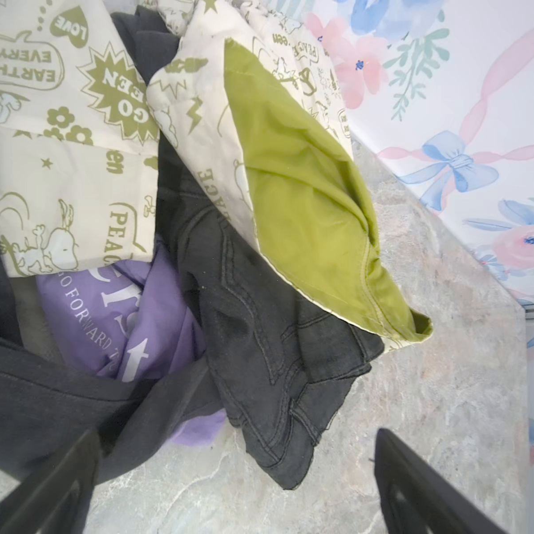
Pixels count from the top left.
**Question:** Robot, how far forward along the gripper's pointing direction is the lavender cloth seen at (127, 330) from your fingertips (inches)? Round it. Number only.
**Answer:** 5

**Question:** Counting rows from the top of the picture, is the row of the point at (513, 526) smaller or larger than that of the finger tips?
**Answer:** larger

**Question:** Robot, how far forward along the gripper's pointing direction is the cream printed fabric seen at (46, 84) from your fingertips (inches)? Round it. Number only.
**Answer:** 7

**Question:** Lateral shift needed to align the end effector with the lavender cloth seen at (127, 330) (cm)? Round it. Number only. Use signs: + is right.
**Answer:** -8

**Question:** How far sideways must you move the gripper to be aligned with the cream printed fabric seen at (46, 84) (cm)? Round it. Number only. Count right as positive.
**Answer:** -12

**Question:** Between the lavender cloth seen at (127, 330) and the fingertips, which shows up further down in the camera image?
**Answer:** the fingertips

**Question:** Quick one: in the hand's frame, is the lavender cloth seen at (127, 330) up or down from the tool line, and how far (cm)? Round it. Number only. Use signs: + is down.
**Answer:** 6

